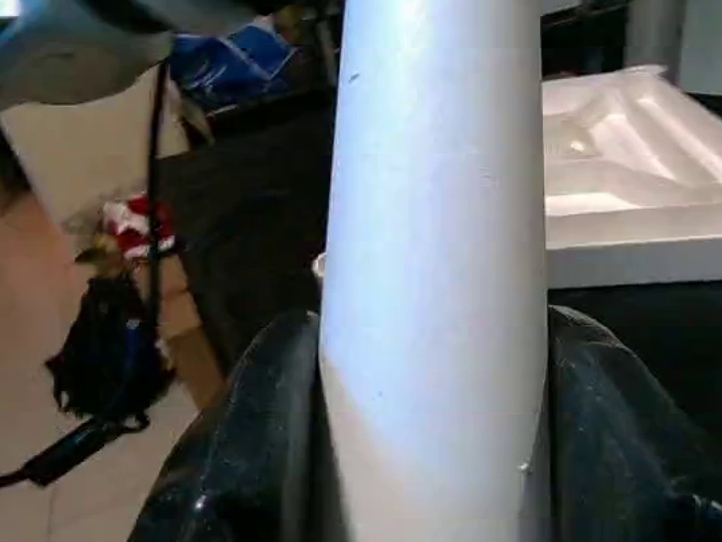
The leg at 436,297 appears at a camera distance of 88 mm.
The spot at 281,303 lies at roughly 438 mm from the camera.
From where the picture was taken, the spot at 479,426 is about 84 mm away.
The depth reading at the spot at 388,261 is 91 mm.
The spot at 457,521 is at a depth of 82 mm.
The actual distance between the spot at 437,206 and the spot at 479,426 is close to 37 mm.
